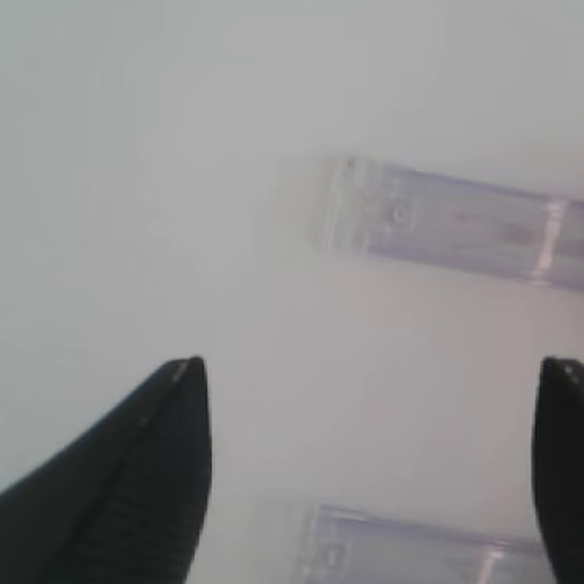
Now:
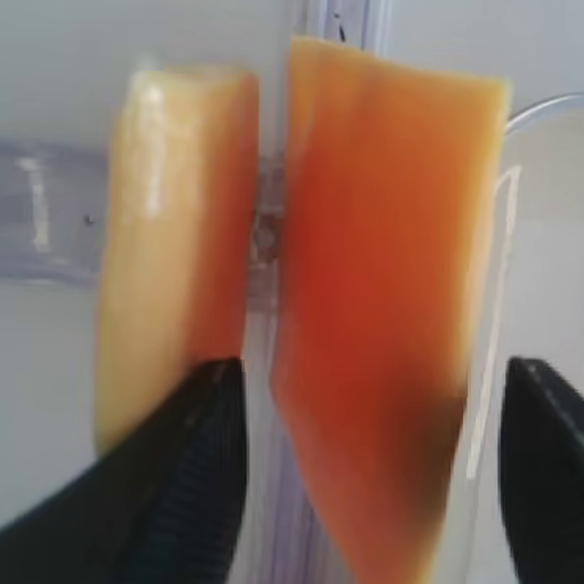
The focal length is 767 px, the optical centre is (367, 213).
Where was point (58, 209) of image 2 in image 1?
out of view
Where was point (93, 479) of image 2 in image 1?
on the gripper
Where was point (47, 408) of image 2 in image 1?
hidden
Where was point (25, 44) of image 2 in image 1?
out of view
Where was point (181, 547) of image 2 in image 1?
on the gripper
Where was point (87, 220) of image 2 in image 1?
out of view
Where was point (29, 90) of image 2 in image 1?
out of view
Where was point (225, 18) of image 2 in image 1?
out of view
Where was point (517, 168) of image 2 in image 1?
out of view
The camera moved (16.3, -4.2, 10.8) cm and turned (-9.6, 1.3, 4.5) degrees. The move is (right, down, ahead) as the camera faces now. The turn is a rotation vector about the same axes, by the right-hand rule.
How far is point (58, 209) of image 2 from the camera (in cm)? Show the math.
Match in image 1: out of view, so can't triangulate
Depth by eye: about 18.9 cm
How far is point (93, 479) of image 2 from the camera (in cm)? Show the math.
Match in image 1: it moves with the camera, so can't triangulate
Depth by eye: about 8.2 cm
